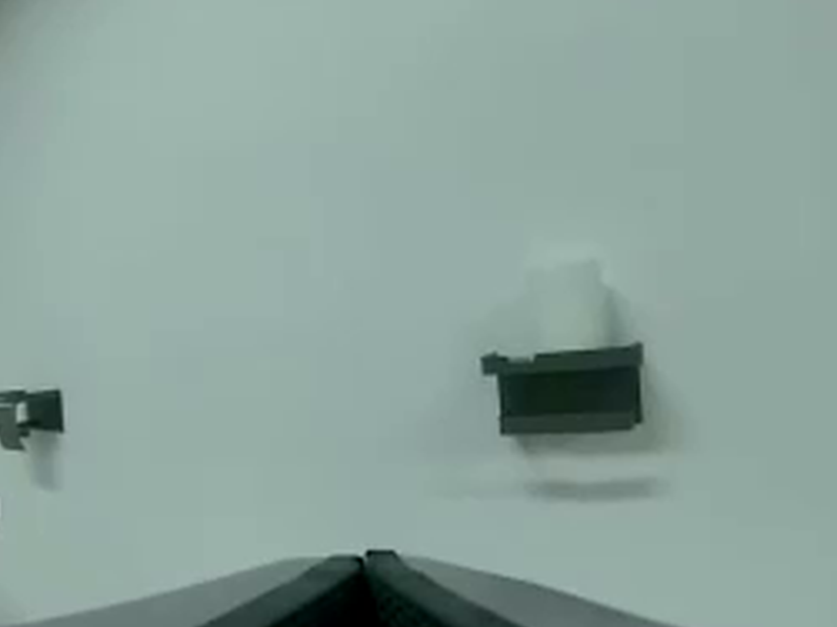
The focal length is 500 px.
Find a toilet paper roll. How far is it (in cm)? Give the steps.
Pixel: (568, 295)
Edges: (565, 261), (573, 348)
Size in the image = √((573 - 565)² + (348 - 261)²) = 87 px
Physical size ≈ 8.9 cm
Depth = focal length · physical size / size in the image = 500 · 8.9 / 87 = 51.1 cm
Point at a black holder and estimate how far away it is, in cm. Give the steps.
Pixel: (558, 388)
Edges: (500, 397), (637, 387)
Size in the image = √((637 - 500)² + (397 - 387)²) = 137 px
Physical size ≈ 16.0 cm
Depth = focal length · physical size / size in the image = 500 · 16.0 / 137 = 58.4 cm
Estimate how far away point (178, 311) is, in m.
0.843
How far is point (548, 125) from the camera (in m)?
0.587
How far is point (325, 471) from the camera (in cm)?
69.8
